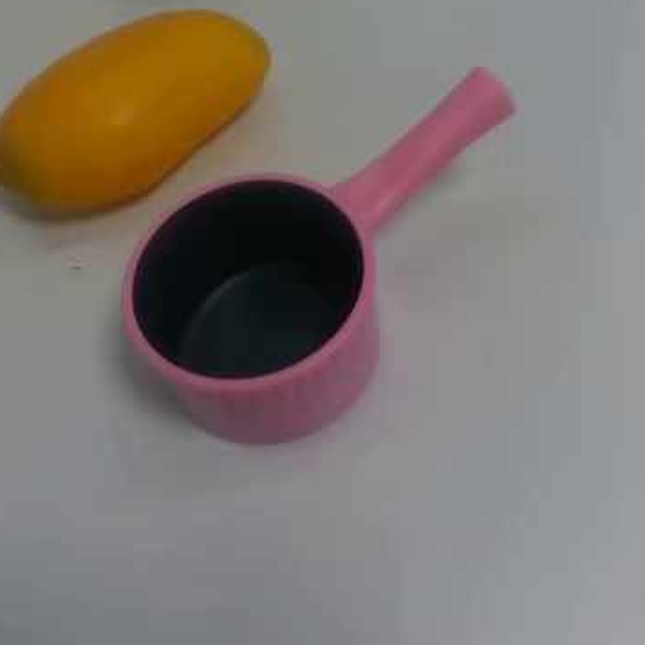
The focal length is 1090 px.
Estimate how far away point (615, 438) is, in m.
0.378
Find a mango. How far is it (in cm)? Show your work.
Pixel: (120, 111)
Opposite edges: (23, 196), (226, 16)
Apparent span = √((226 − 23)² + (196 − 16)²) = 271 px
Physical span ≈ 11.1 cm
Depth = focal length × physical span ÷ apparent span = 1090 × 11.1 ÷ 271 = 44.6 cm
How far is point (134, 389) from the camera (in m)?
0.408
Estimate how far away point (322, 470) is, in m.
0.382
